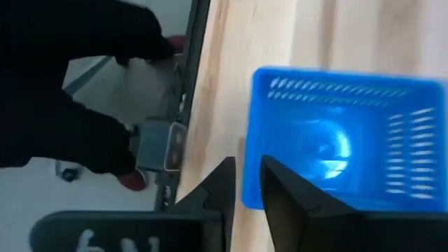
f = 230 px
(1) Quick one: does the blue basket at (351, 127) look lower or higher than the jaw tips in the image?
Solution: In the image, the blue basket at (351, 127) appears higher than the jaw tips.
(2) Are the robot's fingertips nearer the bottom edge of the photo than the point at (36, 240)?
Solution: No.
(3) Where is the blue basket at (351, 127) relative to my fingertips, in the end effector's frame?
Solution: The gripper should go 4.9 in right, 1.2 in down and 5.2 in forward.
